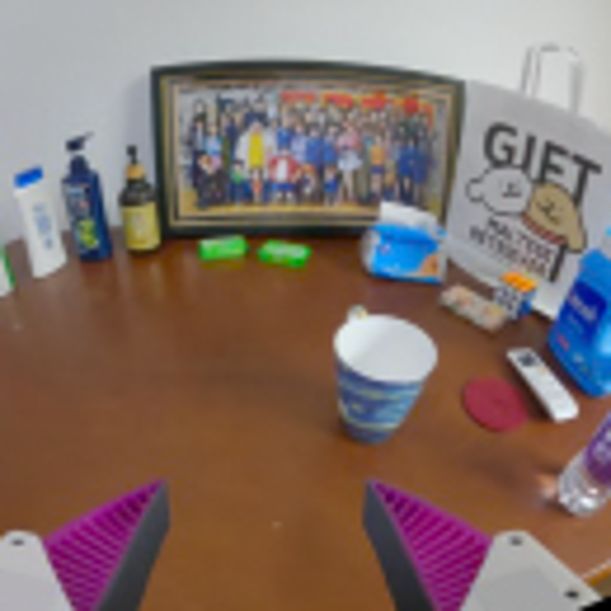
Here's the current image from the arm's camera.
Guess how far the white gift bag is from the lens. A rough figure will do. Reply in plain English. Looks like 56 cm.
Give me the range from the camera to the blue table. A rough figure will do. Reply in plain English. I can't spot any blue table.
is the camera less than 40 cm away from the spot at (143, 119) no
